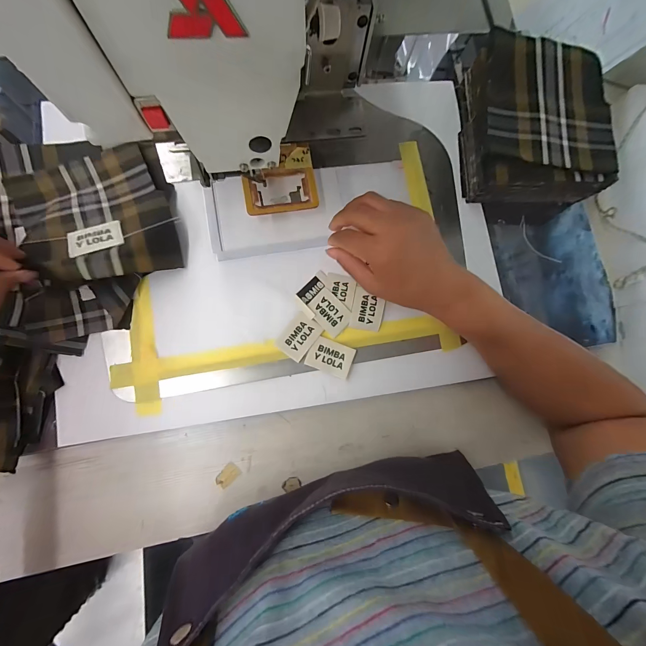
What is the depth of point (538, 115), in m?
0.322
